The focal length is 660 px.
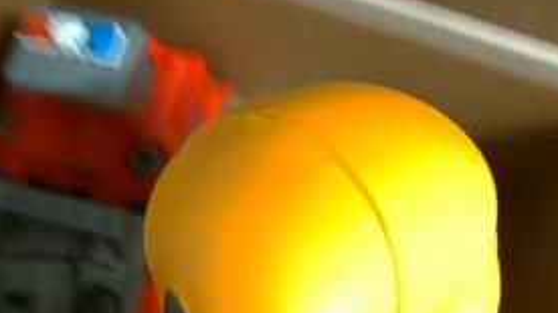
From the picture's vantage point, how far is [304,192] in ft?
0.264

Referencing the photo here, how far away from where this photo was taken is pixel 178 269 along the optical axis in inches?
3.38

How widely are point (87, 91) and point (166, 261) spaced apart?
0.091m

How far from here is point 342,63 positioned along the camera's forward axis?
18.8cm

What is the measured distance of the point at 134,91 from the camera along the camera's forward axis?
0.174 meters

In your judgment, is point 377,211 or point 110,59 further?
point 110,59

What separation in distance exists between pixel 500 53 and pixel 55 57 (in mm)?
111

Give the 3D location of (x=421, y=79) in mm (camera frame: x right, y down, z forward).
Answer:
(40, -21, 181)

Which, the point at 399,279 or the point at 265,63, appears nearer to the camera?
the point at 399,279

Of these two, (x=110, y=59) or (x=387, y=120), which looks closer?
(x=387, y=120)

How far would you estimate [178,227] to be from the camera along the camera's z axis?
8.7cm

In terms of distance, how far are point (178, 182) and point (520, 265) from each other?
6.02 inches

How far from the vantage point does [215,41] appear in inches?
7.98

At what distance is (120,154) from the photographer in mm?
183

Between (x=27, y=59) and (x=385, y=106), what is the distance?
0.357 feet

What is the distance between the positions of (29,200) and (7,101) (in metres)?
0.028

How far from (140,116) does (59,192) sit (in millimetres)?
30

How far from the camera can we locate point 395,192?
0.280ft

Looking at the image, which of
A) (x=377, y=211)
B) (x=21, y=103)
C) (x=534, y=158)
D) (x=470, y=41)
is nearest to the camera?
(x=377, y=211)

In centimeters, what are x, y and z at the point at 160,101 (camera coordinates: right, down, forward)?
(-3.4, -1.6, 18.8)

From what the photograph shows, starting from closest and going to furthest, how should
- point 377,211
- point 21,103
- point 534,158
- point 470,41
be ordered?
point 377,211 < point 470,41 < point 21,103 < point 534,158

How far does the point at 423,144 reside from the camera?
9.3cm

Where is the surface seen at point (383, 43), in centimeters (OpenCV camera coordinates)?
(2.7, -2.9, 16.8)
